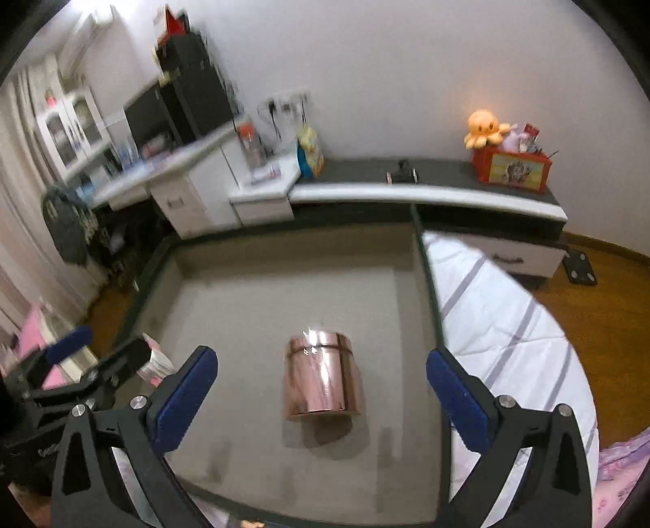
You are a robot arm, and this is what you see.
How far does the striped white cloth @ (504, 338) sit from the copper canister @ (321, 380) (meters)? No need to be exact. about 0.15 m
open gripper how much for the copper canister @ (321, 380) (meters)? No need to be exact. about 0.04 m
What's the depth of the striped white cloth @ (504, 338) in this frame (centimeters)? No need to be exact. about 16 cm
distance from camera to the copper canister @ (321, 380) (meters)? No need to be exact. about 0.14 m
